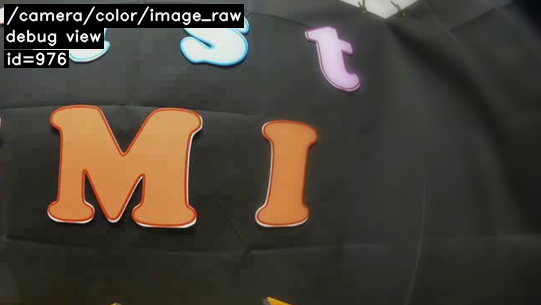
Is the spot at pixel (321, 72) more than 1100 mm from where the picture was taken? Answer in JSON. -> {"value": false}
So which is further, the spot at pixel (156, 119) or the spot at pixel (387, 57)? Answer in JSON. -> {"value": "spot at pixel (387, 57)"}
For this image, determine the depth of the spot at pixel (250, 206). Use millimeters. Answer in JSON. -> {"value_mm": 576}
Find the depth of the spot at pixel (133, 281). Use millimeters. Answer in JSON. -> {"value_mm": 469}
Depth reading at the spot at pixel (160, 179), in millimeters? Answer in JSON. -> {"value_mm": 501}
